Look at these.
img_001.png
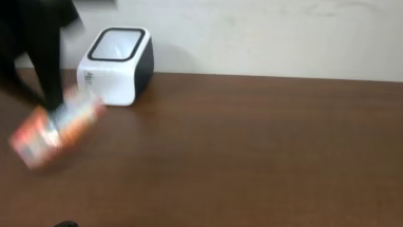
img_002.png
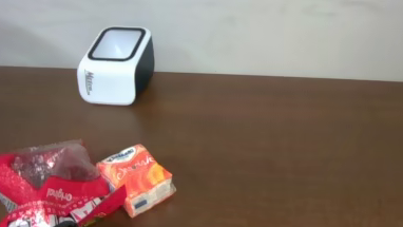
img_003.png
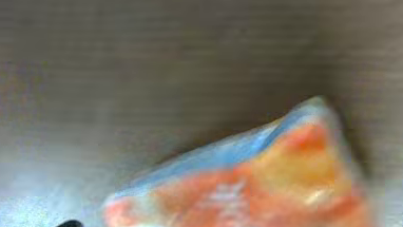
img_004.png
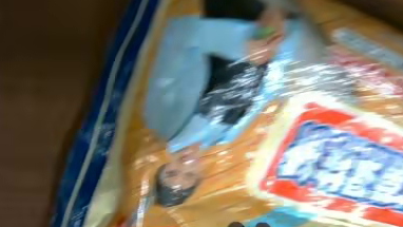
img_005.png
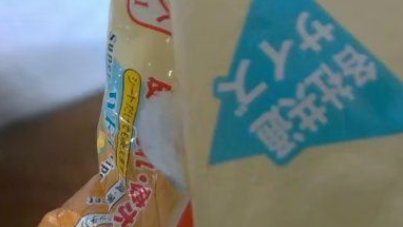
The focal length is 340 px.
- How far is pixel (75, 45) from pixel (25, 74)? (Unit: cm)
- distance from pixel (75, 45) to pixel (25, 74) is roughly 11.7 centimeters
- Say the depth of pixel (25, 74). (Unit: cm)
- The distance from the camera to pixel (25, 74) is 41.8 centimeters.
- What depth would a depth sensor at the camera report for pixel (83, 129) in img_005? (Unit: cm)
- The camera's distance to pixel (83, 129) in img_005 comes out to 38.4 centimeters.
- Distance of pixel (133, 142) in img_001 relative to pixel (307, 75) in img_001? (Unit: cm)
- A string stretched from pixel (307, 75) in img_001 to pixel (133, 142) in img_001 would measure 33.5 centimeters.
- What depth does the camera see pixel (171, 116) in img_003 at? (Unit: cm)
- The depth of pixel (171, 116) in img_003 is 13.2 centimeters.
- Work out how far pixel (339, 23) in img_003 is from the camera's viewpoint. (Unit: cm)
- The camera sees pixel (339, 23) in img_003 at a depth of 10.9 centimeters.
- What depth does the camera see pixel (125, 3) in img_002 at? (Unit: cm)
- The camera sees pixel (125, 3) in img_002 at a depth of 61.3 centimeters.
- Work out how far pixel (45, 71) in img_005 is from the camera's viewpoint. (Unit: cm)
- Pixel (45, 71) in img_005 has a depth from the camera of 40.6 centimeters.
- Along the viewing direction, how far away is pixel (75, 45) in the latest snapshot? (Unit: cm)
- In camera coordinates, pixel (75, 45) in the latest snapshot has a depth of 33.7 centimeters.
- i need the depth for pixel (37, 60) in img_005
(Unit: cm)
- The camera's distance to pixel (37, 60) in img_005 comes out to 37.9 centimeters.
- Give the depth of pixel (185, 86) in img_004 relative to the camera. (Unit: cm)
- The distance between the lens and pixel (185, 86) in img_004 is 11.5 centimeters.
